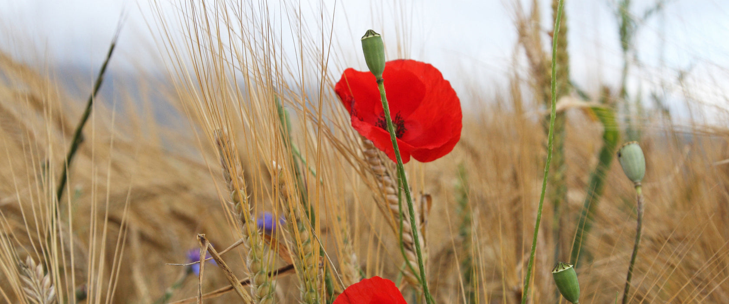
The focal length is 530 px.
**how long is the thing, the unopened poppy capsule @ <374, 52>**
1.9 cm

**How much jaw opening does the unopened poppy capsule @ <374, 52> require?**
0.8 cm

**Estimate the real-world distance between the unopened poppy capsule @ <374, 52> and the wheat ear @ <396, 211>.**
10.4 cm

